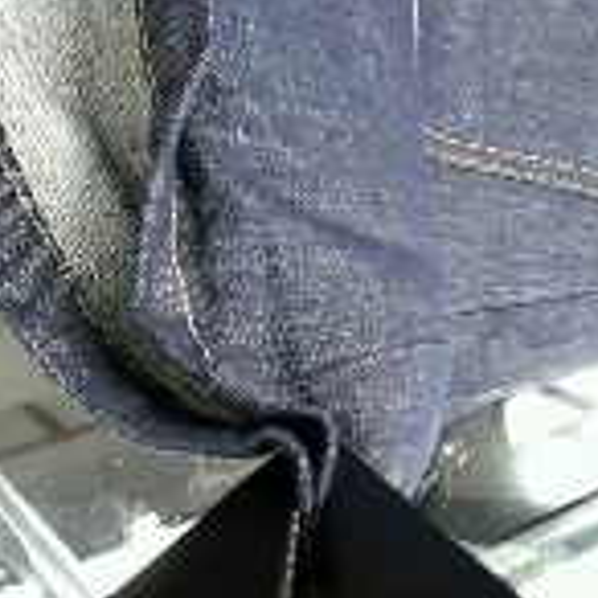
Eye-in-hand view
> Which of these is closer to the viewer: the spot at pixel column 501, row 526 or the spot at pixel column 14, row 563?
the spot at pixel column 14, row 563
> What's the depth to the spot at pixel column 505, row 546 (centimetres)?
around 34.8 cm
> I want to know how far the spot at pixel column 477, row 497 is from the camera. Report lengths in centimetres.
around 33.4 cm
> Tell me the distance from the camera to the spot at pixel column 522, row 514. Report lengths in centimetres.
around 35.0 cm
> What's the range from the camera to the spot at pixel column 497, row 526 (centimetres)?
around 34.3 cm
